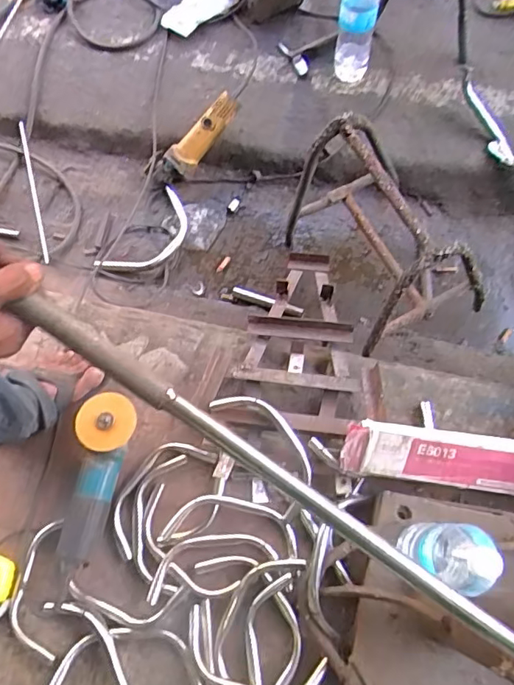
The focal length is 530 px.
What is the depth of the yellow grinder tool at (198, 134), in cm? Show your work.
Opposite edges: (236, 101), (173, 167)
True size parallel to the image plane ~ 21.5 cm
Size in pixels = sqrt((236 - 173)**2 + (167 - 101)**2) = 91 px
Distance from the camera = focal length * true size / size in pixels = 530 * 21.5 / 91 = 125.2 cm
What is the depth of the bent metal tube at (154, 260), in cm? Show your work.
Opposite edges: (175, 191), (101, 270)
True size parallel to the image plane ~ 24.8 cm
Size in pixels = sqrt((175 - 101)**2 + (270 - 191)**2) = 108 px
Distance from the camera = focal length * true size / size in pixels = 530 * 24.8 / 108 = 121.7 cm
